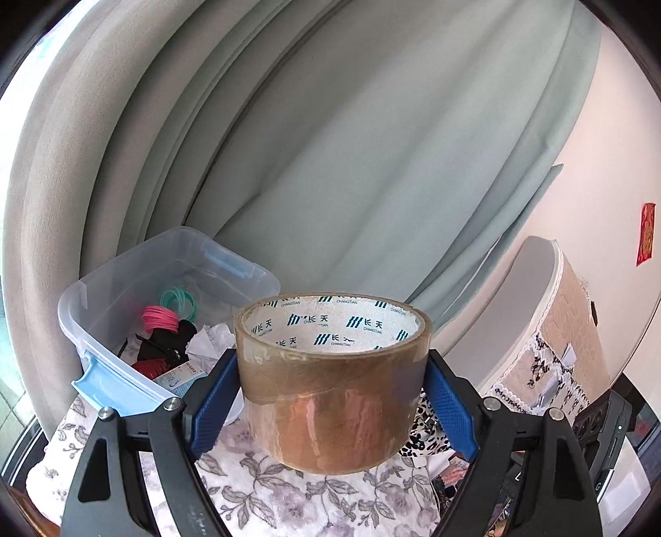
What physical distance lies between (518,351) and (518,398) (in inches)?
5.06

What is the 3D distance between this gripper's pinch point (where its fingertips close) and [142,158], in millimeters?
251

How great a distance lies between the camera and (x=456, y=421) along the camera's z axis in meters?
0.07

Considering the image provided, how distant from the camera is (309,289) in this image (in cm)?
51.9

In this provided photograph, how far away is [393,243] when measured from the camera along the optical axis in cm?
45.9

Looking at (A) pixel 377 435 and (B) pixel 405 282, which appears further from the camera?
(B) pixel 405 282

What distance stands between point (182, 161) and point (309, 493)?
1.820ft

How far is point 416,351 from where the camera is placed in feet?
0.27

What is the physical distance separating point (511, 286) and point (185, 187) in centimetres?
71.2

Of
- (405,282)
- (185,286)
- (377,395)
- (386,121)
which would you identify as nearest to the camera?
(377,395)

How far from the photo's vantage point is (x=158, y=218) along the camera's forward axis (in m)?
0.38

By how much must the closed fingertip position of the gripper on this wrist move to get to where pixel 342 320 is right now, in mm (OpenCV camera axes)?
(8, -14, 14)

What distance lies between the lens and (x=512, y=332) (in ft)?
1.41

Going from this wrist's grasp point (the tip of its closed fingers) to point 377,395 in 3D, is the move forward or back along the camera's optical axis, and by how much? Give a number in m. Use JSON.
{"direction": "back", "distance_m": 0.056}

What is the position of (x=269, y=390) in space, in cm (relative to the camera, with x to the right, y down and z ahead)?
(-2.0, 3.6, 7.8)

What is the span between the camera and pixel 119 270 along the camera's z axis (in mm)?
220

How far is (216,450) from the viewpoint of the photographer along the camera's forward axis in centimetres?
25.9

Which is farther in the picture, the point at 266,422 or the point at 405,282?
the point at 405,282

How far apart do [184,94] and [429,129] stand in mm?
386

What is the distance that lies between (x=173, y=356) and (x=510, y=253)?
71.8 centimetres

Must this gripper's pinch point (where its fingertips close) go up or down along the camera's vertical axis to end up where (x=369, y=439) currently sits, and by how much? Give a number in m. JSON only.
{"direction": "down", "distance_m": 0.019}

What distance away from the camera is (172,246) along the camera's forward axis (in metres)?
0.35

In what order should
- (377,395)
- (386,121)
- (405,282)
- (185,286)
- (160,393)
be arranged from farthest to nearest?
(405,282)
(185,286)
(386,121)
(160,393)
(377,395)

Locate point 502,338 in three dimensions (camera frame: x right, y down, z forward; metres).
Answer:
(0.373, 0.117, 0.446)

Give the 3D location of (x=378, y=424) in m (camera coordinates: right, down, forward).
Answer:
(0.017, 0.048, 0.076)

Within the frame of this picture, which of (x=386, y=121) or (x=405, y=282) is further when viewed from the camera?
(x=405, y=282)

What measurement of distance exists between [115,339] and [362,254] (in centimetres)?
44.6
